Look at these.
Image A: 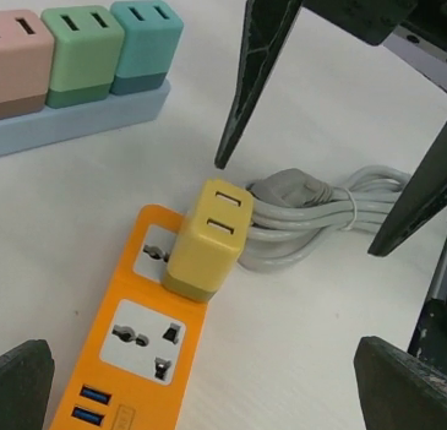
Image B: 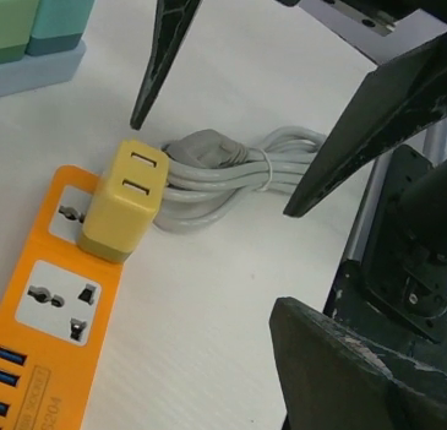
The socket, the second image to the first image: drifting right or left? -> right
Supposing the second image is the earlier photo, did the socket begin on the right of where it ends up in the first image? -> no
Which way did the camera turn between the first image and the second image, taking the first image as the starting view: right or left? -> right
